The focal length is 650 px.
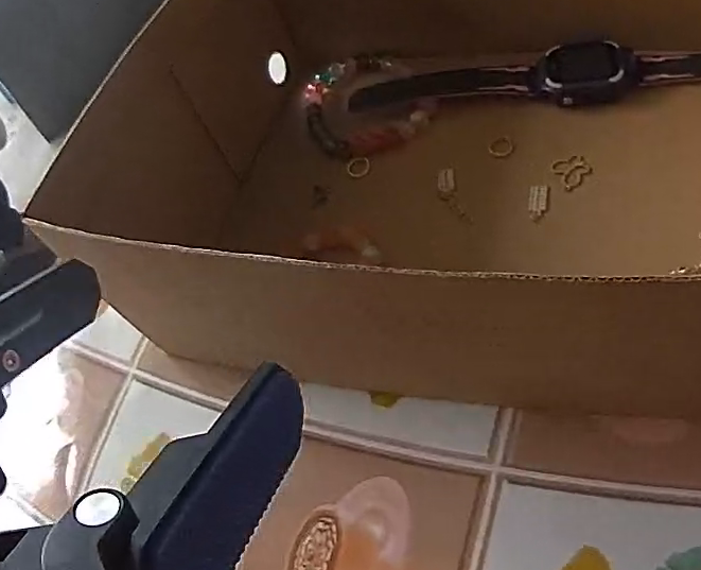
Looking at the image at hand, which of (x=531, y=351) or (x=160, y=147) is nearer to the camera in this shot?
(x=531, y=351)

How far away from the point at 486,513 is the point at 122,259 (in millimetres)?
154

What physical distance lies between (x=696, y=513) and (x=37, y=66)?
153.6cm

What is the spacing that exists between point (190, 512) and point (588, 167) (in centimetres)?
25.2

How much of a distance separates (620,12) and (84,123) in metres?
0.267

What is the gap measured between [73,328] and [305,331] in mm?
86

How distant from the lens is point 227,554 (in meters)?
0.090

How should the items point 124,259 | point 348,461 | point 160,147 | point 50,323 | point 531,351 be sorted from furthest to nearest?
point 160,147 → point 348,461 → point 124,259 → point 531,351 → point 50,323

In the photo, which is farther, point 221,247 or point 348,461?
point 221,247

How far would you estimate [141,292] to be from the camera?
24.5 centimetres

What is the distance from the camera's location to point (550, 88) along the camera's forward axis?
30.0 centimetres

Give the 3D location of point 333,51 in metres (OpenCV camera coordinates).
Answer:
(-0.015, -0.141, 0.388)

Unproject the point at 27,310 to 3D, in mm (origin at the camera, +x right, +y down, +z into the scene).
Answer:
(-80, 9, 145)

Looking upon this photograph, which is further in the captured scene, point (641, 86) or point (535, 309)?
point (641, 86)

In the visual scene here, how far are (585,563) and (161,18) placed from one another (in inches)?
11.56

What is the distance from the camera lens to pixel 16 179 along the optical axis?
145.0 centimetres

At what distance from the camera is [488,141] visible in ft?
1.029

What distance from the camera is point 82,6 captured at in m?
1.333

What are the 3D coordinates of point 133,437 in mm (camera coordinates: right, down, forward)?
(-111, 75, 305)

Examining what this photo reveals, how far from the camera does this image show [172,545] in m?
0.079

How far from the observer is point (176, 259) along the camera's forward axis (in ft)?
0.656

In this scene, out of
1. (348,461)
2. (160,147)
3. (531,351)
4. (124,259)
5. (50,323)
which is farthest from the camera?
(160,147)

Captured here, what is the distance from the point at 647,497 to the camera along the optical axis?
20.1 centimetres
